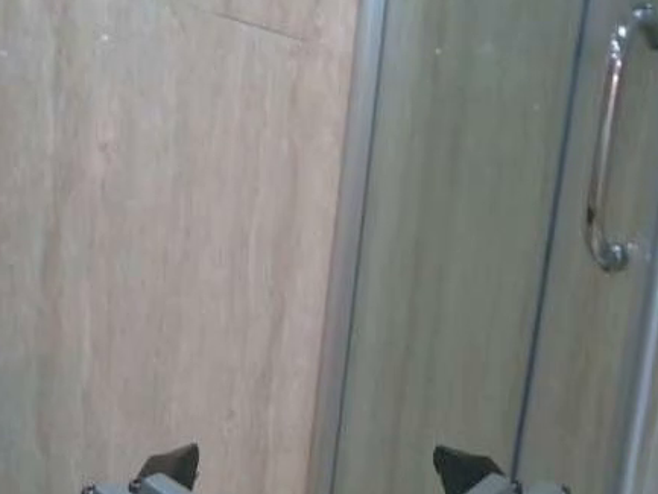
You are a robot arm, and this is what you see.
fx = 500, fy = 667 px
dist the surface at x=46, y=69 to the surface at x=66, y=154: 82mm
greater camera distance (the surface at x=336, y=215, the surface at x=637, y=125): the surface at x=336, y=215
the surface at x=371, y=192 depth: 774mm
range to the surface at x=145, y=183: 678mm
the surface at x=66, y=154 range from camera: 637mm
distant one of the surface at x=46, y=69, the surface at x=421, y=38: the surface at x=421, y=38
Euclidean the surface at x=336, y=215–the surface at x=637, y=125: 443mm
